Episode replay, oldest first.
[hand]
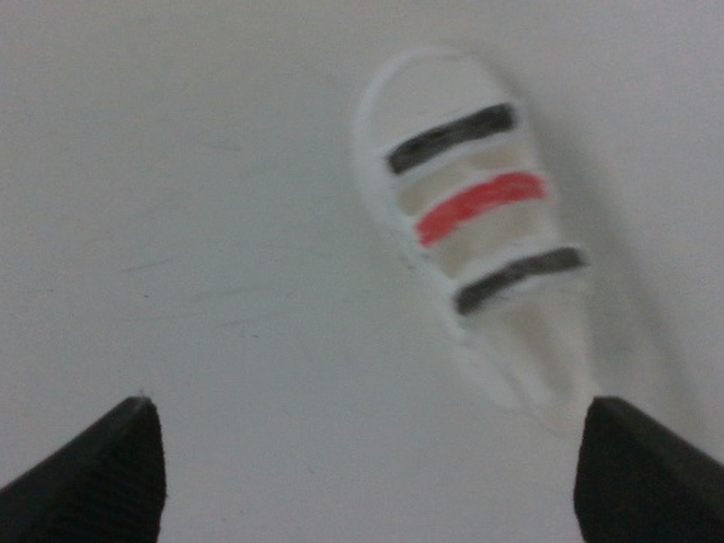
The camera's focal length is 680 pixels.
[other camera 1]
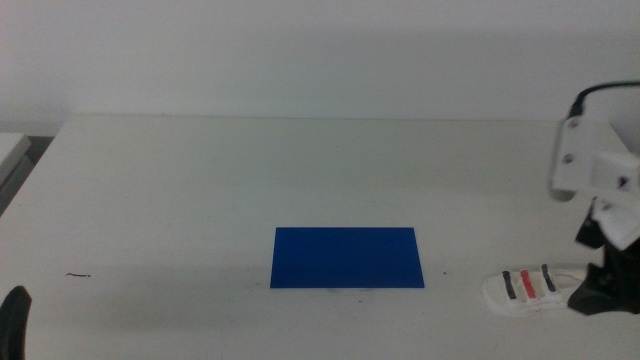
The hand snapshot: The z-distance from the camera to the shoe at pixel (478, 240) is 20 centimeters.
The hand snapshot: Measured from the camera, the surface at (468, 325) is 20 centimeters away.
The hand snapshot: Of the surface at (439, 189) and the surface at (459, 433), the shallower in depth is the surface at (439, 189).
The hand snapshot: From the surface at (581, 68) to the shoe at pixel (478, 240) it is 8 centimeters.
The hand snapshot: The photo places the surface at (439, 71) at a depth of 21 centimeters.
